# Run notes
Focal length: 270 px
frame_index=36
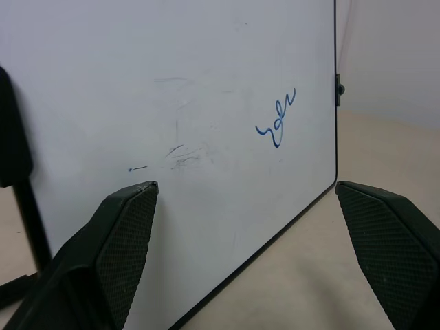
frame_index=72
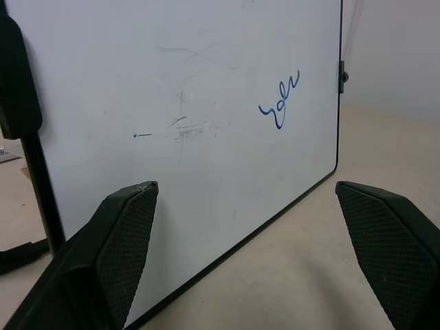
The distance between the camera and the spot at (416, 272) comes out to 6.3 cm.
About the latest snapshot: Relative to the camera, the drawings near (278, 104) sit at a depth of 17.8 cm.
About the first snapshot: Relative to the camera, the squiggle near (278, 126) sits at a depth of 17.7 cm.
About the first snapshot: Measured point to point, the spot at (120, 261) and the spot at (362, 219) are 7.3 cm apart.
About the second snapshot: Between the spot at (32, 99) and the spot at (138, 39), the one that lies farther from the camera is the spot at (138, 39).
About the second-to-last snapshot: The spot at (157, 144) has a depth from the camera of 10.9 cm.
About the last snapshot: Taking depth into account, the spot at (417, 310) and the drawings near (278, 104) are 13.7 cm apart.
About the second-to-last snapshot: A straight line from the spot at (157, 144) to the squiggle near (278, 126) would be 9.4 cm long.
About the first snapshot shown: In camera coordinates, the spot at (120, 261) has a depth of 6.9 cm.
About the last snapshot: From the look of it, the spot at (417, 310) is 6.4 cm from the camera.
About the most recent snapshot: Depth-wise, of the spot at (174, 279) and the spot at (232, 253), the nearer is the spot at (174, 279).
